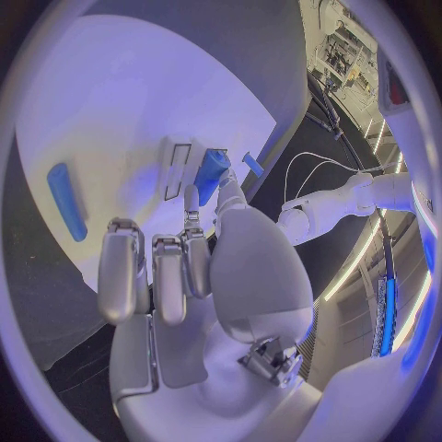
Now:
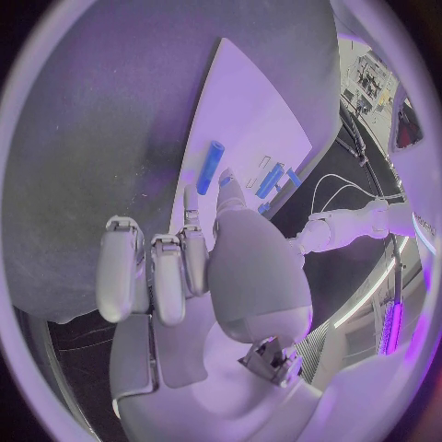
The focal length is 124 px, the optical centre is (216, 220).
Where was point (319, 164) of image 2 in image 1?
[289, 145]
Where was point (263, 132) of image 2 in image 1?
[160, 109]
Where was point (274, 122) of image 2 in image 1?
[180, 87]
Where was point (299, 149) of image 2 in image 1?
[255, 128]
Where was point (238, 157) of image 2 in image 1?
[124, 166]
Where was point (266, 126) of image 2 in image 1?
[162, 98]
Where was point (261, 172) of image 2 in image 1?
[184, 174]
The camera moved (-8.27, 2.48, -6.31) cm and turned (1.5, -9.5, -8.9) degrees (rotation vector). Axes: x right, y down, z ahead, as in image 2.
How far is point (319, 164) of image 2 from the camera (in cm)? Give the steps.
In image 1: (289, 145)
Lens distortion: too large to triangulate
Estimated depth ≈ 54.2 cm
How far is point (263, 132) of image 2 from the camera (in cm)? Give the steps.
In image 1: (160, 109)
Lens distortion: too large to triangulate
Estimated depth ≈ 14.4 cm
